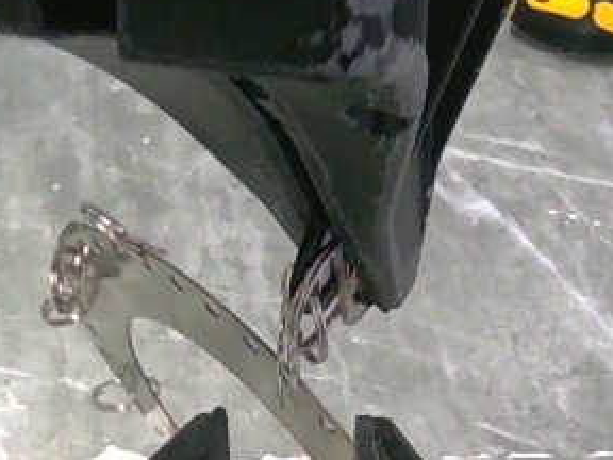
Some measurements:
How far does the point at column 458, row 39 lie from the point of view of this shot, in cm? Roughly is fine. approx. 15 centimetres
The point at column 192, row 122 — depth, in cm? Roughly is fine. approx. 13 centimetres
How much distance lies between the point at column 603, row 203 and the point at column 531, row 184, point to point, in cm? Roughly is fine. approx. 3 centimetres
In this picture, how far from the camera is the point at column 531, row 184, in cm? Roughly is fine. approx. 41 centimetres
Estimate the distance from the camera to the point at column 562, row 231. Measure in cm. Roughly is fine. approx. 40 centimetres
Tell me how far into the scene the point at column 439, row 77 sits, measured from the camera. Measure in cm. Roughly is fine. approx. 15 centimetres
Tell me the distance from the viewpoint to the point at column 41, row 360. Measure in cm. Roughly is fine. approx. 35 centimetres
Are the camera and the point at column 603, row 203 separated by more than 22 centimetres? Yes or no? yes
